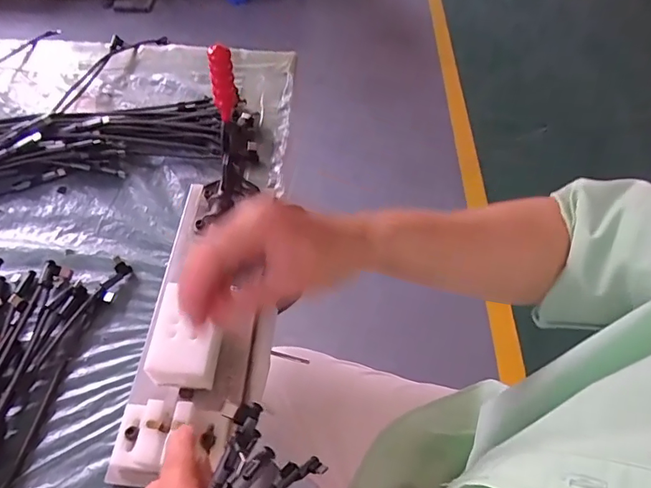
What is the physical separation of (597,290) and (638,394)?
0.12 meters

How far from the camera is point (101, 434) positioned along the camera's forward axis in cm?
33.0

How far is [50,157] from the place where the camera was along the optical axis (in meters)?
0.45

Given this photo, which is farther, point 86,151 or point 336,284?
point 86,151

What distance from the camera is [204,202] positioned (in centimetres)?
43.3

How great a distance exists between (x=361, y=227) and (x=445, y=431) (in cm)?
28.9

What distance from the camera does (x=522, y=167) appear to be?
1.79m

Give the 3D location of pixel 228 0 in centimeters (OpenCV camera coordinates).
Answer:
(-39.4, -98.6, 193.6)

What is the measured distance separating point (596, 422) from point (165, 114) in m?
0.45

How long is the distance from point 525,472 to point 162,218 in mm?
349

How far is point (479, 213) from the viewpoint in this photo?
0.34 m

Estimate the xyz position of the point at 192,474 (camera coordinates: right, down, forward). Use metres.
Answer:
(-0.066, 0.115, 0.234)

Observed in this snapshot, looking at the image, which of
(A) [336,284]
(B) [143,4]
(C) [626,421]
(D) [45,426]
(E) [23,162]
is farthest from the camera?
(B) [143,4]

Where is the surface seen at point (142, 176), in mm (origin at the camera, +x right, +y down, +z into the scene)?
(-179, -67, 465)

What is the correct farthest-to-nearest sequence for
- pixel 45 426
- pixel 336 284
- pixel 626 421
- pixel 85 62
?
pixel 85 62 → pixel 45 426 → pixel 336 284 → pixel 626 421

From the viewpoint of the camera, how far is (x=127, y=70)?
549 mm

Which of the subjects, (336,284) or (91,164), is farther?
(91,164)

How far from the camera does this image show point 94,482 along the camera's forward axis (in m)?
0.31

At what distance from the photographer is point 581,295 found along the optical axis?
33.5cm

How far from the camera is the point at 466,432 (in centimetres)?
47.9

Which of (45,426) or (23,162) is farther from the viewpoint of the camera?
(23,162)

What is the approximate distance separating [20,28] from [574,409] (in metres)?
2.46

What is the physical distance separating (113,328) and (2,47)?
41.9 centimetres
